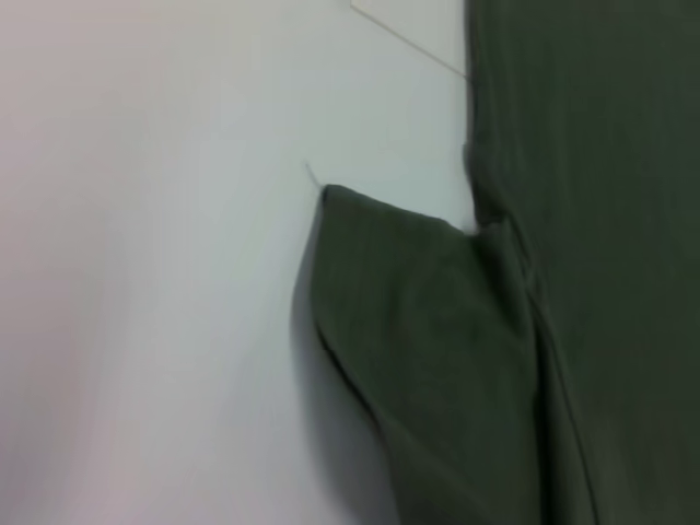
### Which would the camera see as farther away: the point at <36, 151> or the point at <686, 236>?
The point at <686, 236>.

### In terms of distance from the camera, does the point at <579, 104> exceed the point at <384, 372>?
Yes.

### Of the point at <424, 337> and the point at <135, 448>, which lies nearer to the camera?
The point at <135, 448>.

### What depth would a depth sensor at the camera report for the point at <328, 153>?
0.25 meters.

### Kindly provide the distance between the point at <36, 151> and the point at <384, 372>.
0.12 meters.

